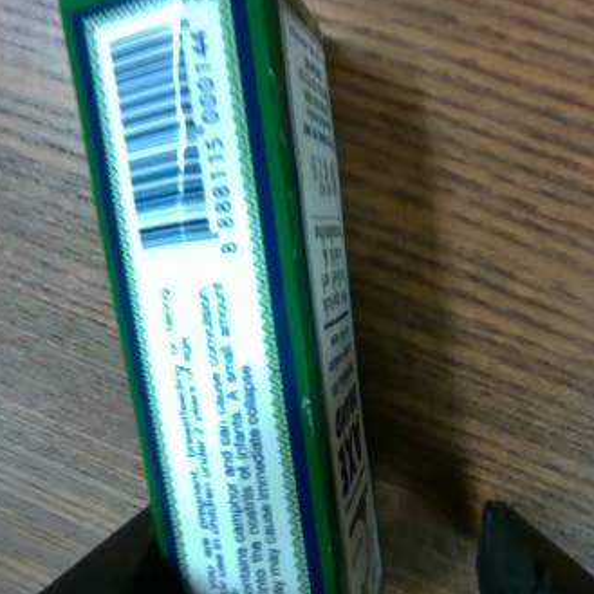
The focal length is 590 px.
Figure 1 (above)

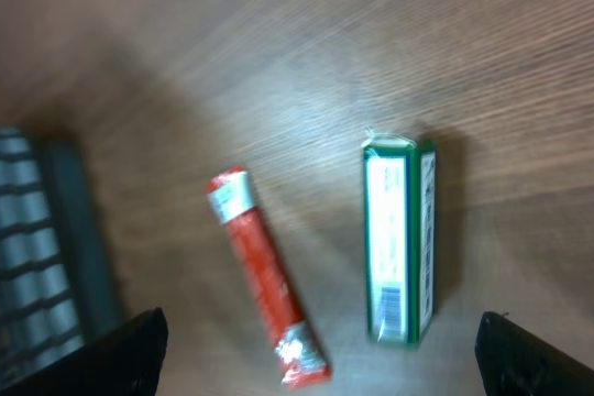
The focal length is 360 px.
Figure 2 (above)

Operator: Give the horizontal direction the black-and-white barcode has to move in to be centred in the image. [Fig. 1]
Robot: Right
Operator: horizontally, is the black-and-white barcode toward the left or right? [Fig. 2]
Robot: Right
